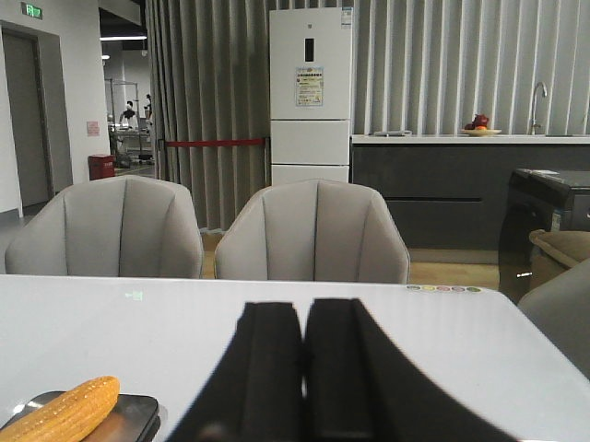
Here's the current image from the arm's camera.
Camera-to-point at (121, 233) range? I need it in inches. 49.3 inches.
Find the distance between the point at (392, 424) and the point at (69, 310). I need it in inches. 33.2 inches.
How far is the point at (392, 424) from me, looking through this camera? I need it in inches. 2.4 inches.
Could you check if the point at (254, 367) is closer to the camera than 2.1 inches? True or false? False.
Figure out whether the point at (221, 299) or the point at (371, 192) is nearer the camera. The point at (221, 299).
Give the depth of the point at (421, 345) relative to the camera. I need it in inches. 26.0 inches.
